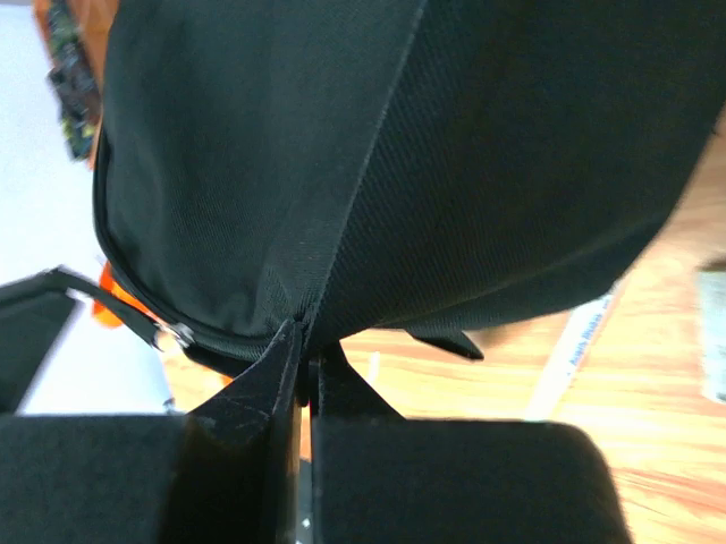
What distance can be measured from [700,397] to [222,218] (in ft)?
0.719

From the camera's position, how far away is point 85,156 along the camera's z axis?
640 mm

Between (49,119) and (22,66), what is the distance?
89mm

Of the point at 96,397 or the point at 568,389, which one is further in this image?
the point at 96,397

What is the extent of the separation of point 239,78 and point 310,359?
15.6 centimetres

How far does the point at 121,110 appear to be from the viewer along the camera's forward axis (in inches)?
9.70

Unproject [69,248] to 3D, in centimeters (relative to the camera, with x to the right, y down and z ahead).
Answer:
(-48.3, -3.8, 76.7)

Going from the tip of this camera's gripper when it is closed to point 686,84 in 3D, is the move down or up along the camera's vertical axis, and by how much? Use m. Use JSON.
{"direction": "up", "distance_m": 0.078}

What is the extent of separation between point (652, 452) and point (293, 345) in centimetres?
20.6

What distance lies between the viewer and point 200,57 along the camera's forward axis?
0.762 ft

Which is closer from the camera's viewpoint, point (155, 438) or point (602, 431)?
point (155, 438)

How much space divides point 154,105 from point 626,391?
269 mm

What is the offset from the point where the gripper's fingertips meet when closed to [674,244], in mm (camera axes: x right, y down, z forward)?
(144, -30, 60)

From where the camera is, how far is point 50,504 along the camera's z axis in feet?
0.095

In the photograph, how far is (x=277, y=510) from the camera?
0.062 meters

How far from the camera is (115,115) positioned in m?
0.252

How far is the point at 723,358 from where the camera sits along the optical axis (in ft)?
0.644

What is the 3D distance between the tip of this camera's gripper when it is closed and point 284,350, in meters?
0.036

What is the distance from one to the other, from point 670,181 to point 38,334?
255 mm

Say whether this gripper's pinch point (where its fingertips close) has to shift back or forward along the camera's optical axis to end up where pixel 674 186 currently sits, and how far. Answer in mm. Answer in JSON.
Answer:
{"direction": "forward", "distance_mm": 34}

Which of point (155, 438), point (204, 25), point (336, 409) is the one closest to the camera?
point (155, 438)

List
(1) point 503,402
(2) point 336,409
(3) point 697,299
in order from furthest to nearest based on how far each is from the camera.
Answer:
(1) point 503,402, (3) point 697,299, (2) point 336,409

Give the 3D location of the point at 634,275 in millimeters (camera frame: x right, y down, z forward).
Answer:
(120, 2, 223)

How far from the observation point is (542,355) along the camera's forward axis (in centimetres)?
26.7

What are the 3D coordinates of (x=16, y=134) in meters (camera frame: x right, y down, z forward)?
(-0.548, -0.218, 0.727)

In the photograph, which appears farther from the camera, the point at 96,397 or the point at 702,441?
the point at 96,397

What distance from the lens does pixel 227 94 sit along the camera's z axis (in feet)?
0.718
